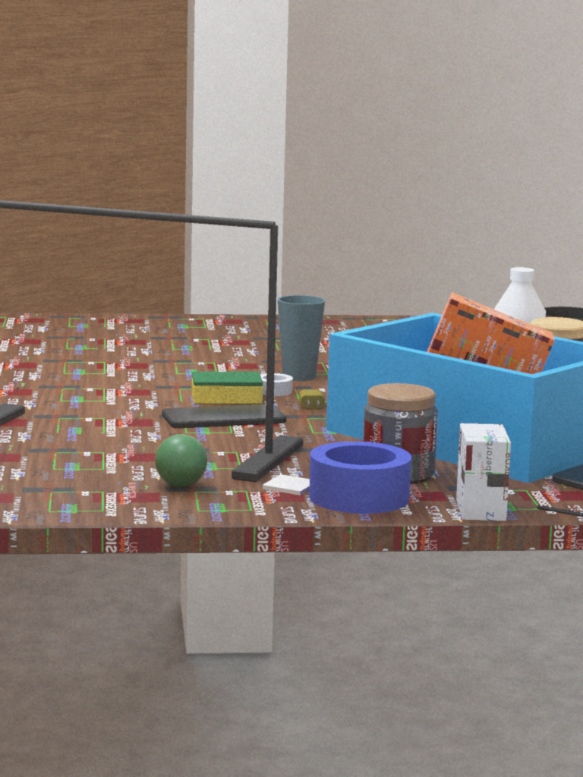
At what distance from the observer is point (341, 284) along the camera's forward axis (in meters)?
5.607

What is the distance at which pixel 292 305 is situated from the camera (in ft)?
7.851

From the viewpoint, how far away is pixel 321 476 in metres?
1.872

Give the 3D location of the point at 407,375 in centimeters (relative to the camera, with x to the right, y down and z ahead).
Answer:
(13.5, -1.5, 207.9)

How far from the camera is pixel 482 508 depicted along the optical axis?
1845 mm

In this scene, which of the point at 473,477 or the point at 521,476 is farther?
the point at 521,476

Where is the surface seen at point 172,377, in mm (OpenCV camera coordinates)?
(-161, -15, 2427)

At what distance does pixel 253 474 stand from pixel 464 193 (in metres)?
3.406

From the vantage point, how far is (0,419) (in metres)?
2.154

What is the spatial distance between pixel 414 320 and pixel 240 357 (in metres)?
0.386

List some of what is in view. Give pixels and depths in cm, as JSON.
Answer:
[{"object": "jar", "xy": [404, 423], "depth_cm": 194.4}, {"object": "ball", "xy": [181, 460], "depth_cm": 190.5}]

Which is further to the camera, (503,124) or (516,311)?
(503,124)

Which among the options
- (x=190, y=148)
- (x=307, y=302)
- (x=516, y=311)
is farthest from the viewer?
(x=190, y=148)

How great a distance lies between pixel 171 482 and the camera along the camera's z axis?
1920mm

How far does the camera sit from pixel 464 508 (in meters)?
1.845

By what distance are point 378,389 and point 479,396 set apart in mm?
120

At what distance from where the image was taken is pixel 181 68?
226.79 inches

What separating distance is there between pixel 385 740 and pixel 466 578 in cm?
91.0
